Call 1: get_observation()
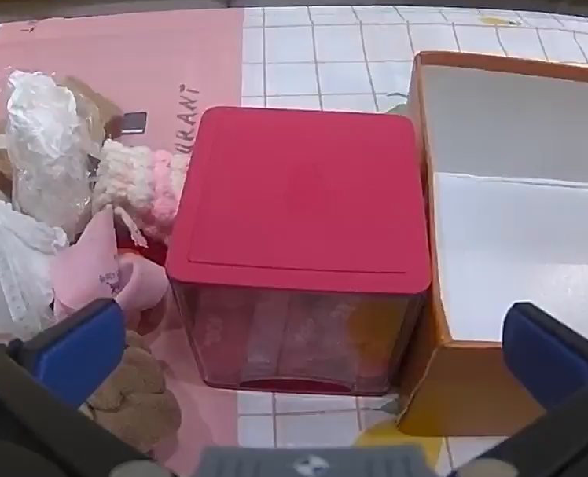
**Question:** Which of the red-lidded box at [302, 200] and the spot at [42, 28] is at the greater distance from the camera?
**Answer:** spot at [42, 28]

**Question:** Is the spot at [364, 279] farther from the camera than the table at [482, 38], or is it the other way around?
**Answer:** table at [482, 38]

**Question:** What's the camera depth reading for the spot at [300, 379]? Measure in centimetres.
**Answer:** 33.7

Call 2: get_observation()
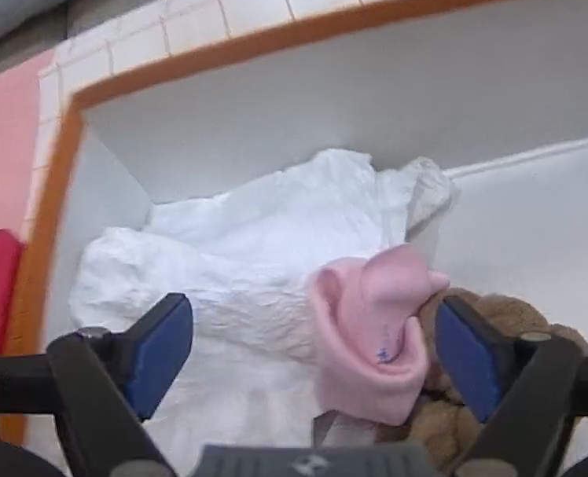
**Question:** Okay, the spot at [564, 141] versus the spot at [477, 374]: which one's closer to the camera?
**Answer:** spot at [477, 374]

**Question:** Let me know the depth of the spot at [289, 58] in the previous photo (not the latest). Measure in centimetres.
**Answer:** 54.9

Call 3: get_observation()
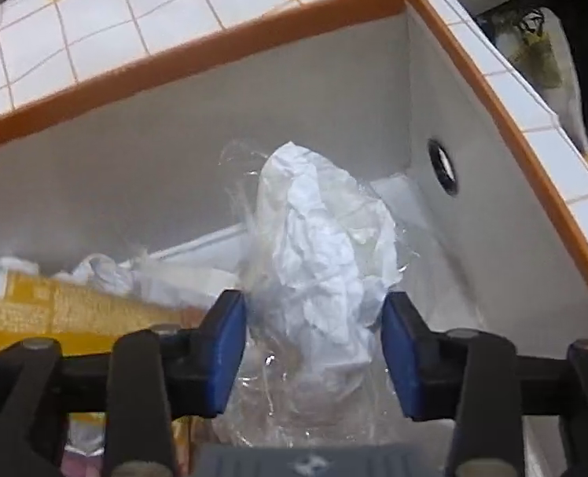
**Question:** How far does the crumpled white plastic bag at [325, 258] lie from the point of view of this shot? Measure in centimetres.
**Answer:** 13.1

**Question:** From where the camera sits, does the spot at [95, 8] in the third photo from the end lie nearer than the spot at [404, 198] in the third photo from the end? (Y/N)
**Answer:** N.

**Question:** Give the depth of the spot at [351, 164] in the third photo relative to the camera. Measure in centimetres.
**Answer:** 25.2

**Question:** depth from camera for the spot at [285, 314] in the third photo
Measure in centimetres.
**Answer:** 13.1

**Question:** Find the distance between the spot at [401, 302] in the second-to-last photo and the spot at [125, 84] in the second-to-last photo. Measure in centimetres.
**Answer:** 14.1

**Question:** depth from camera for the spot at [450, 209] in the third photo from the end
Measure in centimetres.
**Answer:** 43.4

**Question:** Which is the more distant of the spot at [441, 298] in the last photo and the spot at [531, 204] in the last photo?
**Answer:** spot at [441, 298] in the last photo

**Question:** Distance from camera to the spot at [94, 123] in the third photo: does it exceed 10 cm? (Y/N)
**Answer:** Y.

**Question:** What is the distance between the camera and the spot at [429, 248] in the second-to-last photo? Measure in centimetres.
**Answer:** 27.8

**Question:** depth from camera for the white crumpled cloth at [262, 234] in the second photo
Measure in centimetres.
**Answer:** 25.0

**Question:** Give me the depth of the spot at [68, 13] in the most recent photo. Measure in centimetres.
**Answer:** 37.3

